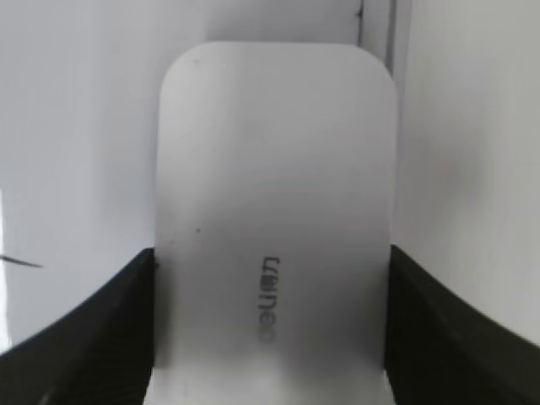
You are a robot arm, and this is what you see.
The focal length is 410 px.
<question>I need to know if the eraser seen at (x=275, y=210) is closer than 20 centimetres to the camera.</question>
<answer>yes</answer>
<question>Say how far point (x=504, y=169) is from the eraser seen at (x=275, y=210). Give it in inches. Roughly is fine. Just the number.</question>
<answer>4</answer>
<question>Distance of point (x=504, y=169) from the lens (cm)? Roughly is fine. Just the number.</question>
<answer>17</answer>
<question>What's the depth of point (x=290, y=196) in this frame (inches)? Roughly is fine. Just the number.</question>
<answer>4</answer>
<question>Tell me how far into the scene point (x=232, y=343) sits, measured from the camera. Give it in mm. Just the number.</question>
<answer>103</answer>
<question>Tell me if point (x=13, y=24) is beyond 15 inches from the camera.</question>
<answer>no</answer>
